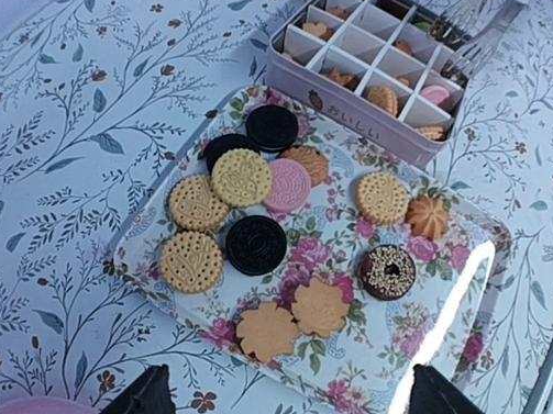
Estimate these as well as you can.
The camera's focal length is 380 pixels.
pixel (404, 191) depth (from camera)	31.1 cm
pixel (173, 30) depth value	37.6 cm
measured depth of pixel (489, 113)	37.9 cm
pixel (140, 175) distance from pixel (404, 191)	22.8 cm
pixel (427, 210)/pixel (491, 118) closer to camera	Pixel (427, 210)
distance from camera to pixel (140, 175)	30.8 cm
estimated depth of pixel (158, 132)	32.6 cm
